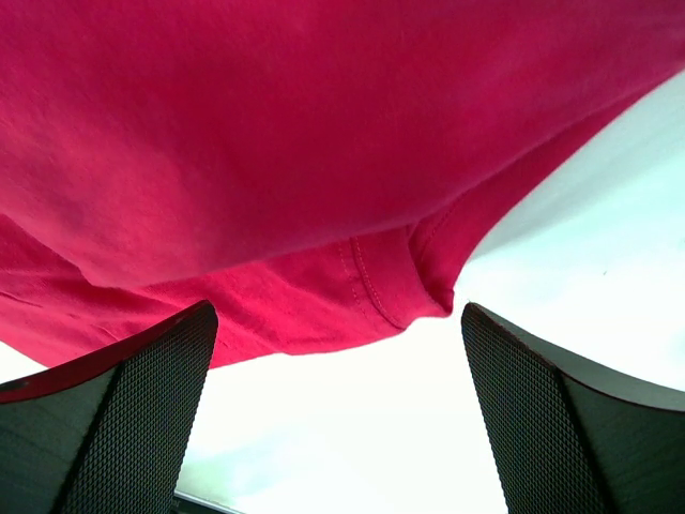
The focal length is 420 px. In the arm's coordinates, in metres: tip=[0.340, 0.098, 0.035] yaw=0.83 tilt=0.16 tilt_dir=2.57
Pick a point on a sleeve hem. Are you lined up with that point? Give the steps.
Sleeve hem: pixel (375, 283)
Spot straight below the gripper: (337, 283)
Gap right in the image ~ 0.015 m
Gap up in the image ~ 0.001 m
Image right, in the arm's axes = (cos(yaw), sin(yaw)) = (cos(0.83), sin(0.83)) = (0.675, 0.738)
Image up, in the arm's axes = (-sin(yaw), cos(yaw)) = (-0.738, 0.675)
Move = gap right * image right + gap up * image up = 0.015 * (0.675, 0.738) + 0.001 * (-0.738, 0.675) = (0.009, 0.012) m
New position = tip + move = (0.340, 0.098) + (0.009, 0.012) = (0.349, 0.110) m
Distance to move = sqrt(0.009**2 + 0.012**2) = 0.015 m
Lined up (within 0.02 m)? 0.015 < 0.02, so yes
